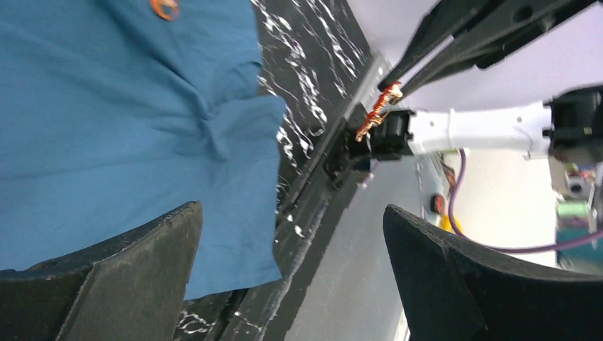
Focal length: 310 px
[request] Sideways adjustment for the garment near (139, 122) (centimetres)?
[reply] Left: 17.7 cm.
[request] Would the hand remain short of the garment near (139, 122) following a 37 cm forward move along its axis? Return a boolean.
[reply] False
